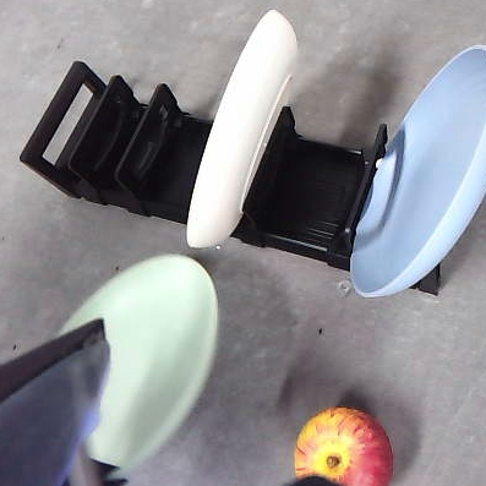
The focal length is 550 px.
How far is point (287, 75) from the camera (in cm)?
38.9
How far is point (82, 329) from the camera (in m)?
0.105
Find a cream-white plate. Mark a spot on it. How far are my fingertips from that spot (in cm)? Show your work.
Where the fingertips would meet: pixel (305, 335), depth ≈ 13.4 cm
Cream-white plate: pixel (241, 126), depth ≈ 36.2 cm
Ahead = object depth − fingertip depth = 36.2 − 13.4 = 22.8 cm
Right of the fingertips ≈ -4.2 cm
Down from the fingertips ≈ -9.3 cm
Straight-line distance = √(ahead² + right² + down²) = √(22.8² + (-4.2)² + (-9.3)²) = 25.0 cm
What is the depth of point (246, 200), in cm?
45.1
